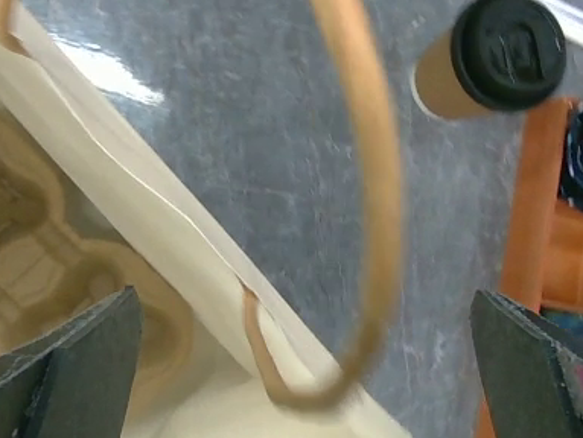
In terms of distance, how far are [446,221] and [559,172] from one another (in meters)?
0.099

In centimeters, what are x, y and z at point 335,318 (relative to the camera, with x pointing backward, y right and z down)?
(-46.8, 3.5, 7.9)

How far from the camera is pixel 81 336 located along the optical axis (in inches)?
4.59

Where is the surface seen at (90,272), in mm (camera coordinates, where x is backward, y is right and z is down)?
(-371, -124, 34)

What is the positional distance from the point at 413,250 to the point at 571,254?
16.2 centimetres

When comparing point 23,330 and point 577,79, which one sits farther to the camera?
point 577,79

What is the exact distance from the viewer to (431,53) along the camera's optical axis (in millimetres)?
456

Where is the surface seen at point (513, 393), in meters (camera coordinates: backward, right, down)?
(-0.117, 0.045, 0.035)

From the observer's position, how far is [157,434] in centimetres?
38.8

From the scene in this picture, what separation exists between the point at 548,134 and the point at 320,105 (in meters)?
0.196

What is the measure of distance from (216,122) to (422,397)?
27.8 cm

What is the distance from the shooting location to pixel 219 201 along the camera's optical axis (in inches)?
17.52

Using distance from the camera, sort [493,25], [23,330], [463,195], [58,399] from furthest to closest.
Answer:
1. [463,195]
2. [493,25]
3. [23,330]
4. [58,399]

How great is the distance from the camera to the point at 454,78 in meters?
0.422

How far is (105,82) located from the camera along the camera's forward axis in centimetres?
42.4

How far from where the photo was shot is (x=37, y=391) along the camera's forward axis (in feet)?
0.315

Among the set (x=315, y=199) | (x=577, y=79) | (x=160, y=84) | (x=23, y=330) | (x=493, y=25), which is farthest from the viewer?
(x=577, y=79)

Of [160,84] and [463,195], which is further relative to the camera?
[463,195]

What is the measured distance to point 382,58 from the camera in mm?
491

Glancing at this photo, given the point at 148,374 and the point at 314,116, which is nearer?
the point at 148,374

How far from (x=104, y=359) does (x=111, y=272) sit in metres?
0.257

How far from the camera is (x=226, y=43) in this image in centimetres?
45.2

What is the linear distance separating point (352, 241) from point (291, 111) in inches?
4.42
